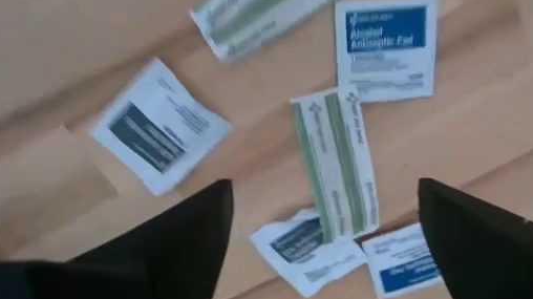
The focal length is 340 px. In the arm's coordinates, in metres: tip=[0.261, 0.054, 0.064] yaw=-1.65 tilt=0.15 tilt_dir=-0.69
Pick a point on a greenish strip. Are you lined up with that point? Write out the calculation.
Greenish strip: pixel (338, 164)
Where the gripper would land: (305, 141)
Error right in the picture ≈ 0.018 m
Error up in the picture ≈ -0.013 m
Picture right, in the arm's axes = (cos(yaw), sin(yaw)) = (cos(-1.65), sin(-1.65)) = (-0.079, -0.997)
Picture up, in the arm's axes = (-sin(yaw), cos(yaw)) = (0.997, -0.079)
Move = error right · picture right + error up · picture up = 0.018 · (-0.079, -0.997) + (-0.013) · (0.997, -0.079) = (-0.014, -0.017) m
New position = tip + move = (0.261, 0.054) + (-0.014, -0.017) = (0.247, 0.037) m
Distance to move = √((-0.014)² + (-0.017)²) = 0.022 m
Lined up (within 0.02 m)? 0.022 ≥ 0.02, so no
